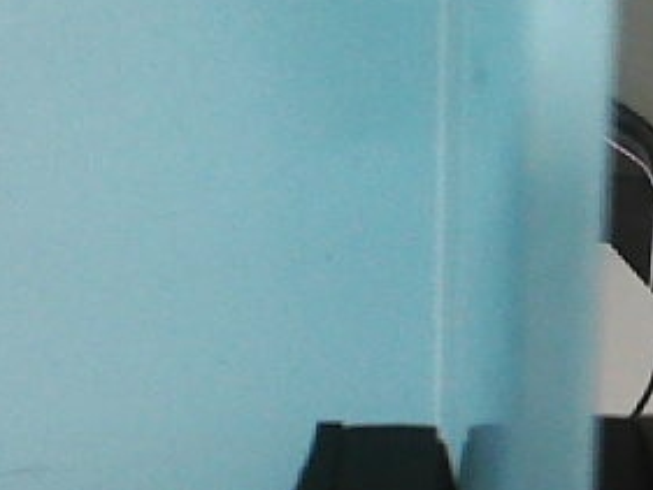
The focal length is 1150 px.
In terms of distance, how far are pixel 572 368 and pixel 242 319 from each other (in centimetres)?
10.3

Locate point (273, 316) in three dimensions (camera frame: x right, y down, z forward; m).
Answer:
(-0.008, 0.011, 0.187)

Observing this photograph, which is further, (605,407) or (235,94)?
(605,407)

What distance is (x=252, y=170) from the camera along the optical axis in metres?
0.181

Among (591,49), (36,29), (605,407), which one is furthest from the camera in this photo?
(605,407)

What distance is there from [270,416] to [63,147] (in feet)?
0.177

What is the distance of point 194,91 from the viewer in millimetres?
178

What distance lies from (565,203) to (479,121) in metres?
0.066

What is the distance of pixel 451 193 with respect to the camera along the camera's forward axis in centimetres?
17.4

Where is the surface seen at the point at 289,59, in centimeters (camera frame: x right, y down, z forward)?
(-0.6, -2.9, 17.8)

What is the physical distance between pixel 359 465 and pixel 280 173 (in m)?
0.083

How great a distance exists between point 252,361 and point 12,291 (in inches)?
1.49

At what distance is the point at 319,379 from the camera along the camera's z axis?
18.9cm

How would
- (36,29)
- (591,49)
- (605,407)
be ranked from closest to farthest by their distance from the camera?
(591,49) → (36,29) → (605,407)

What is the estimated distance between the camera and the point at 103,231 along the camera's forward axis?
18.1 cm

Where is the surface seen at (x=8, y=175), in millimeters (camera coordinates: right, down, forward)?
(-47, -11, 180)

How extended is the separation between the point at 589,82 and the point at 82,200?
4.29 inches

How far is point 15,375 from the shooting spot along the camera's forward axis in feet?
0.613

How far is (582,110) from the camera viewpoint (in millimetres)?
86

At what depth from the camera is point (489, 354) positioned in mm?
144

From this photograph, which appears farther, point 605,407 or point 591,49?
point 605,407

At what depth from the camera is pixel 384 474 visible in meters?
0.104

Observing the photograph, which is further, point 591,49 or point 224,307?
point 224,307
